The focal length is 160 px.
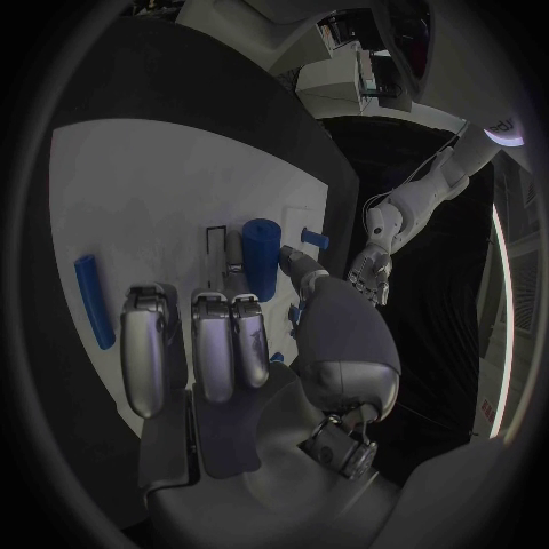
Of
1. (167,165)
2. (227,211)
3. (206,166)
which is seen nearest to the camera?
(167,165)

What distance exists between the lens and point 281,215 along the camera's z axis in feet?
0.658

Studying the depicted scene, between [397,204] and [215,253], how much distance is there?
0.452m

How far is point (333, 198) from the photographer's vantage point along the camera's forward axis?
341 millimetres

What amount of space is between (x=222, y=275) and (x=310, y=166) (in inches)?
8.02

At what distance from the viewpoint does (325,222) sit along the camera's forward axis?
13.07 inches

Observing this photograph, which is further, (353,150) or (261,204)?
(353,150)

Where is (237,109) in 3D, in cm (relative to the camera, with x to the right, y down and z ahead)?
(-3.2, -12.6, 11.3)

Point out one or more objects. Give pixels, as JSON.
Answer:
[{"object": "blue cylinder", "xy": [262, 260]}, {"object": "loose blue rod", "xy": [94, 301]}]

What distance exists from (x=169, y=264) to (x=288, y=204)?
0.532ft

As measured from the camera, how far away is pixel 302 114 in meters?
0.182

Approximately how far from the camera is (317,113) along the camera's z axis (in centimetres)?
104.6

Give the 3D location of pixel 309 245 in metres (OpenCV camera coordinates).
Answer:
(0.072, -0.042, 0.281)

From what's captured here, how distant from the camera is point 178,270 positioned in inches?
4.52

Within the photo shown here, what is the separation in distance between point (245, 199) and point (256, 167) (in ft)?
0.105

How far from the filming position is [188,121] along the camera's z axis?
86 millimetres

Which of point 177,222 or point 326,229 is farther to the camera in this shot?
point 326,229

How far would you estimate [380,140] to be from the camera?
86.2 cm
